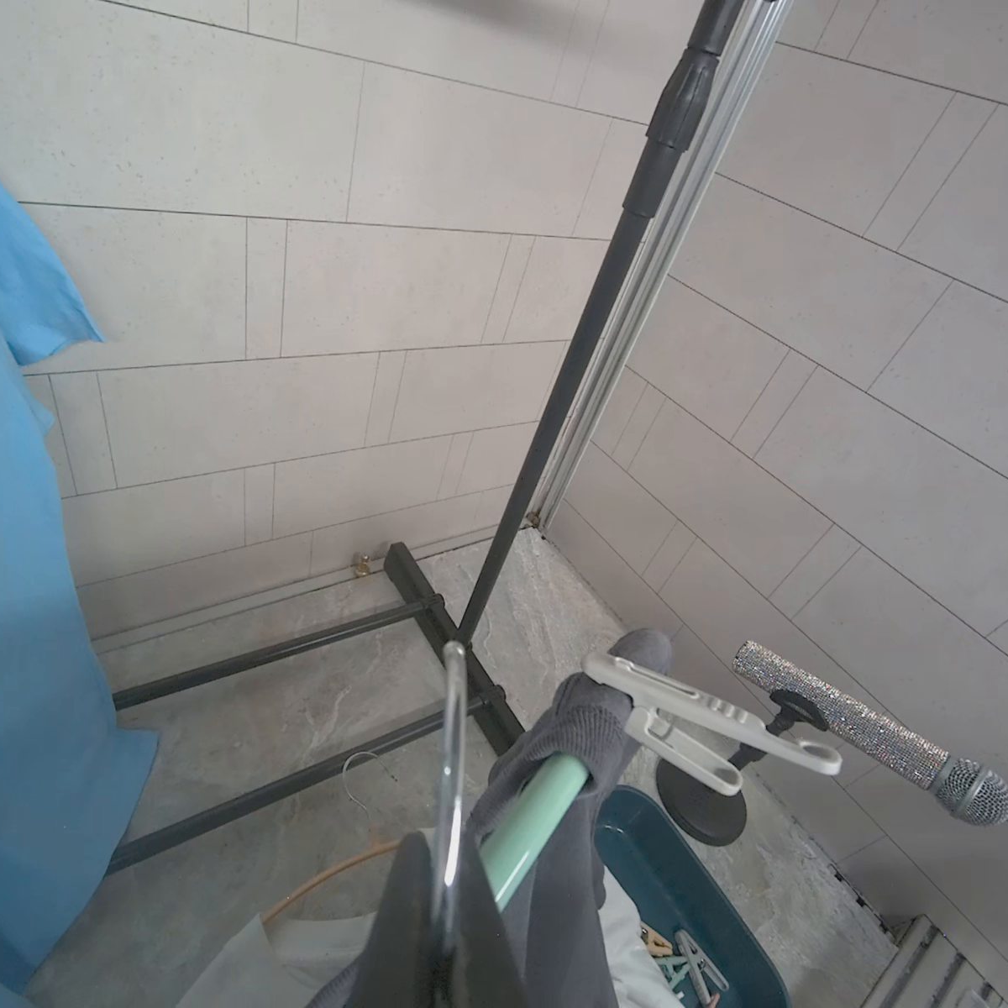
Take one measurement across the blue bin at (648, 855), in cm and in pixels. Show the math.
Physical span ≈ 7.8 cm
Edge pixels: (659, 929), (718, 887)
Span in the image = √((718 - 659)² + (929 - 887)²) = 72 px
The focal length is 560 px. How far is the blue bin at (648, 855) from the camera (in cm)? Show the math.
Distance from the camera = focal length · physical span / span in the image = 560 · 7.8 / 72 = 60.7 cm
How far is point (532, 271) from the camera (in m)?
0.686
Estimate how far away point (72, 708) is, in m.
0.531
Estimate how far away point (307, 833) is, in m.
0.580
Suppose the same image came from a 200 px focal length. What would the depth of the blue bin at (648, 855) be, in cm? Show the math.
Distance from the camera = focal length · physical span / span in the image = 200 · 7.8 / 72 = 21.7 cm
